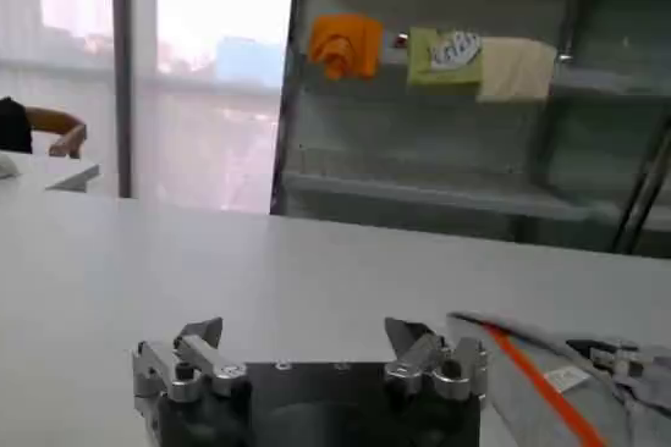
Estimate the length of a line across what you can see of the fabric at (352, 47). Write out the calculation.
True size ≈ 18.3 cm
Endpoints: (309, 47), (380, 47)
Size in pixels = 380 − 309 = 71 px
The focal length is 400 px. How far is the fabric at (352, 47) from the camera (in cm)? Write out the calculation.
Depth = focal length × true size / size in pixels = 400 × 18.3 / 71 = 103.1 cm
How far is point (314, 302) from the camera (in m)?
0.41
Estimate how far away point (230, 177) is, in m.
1.78
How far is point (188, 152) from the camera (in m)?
1.76
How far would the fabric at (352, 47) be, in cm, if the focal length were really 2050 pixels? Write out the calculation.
Depth = focal length × true size / size in pixels = 2050 × 18.3 / 71 = 528.4 cm
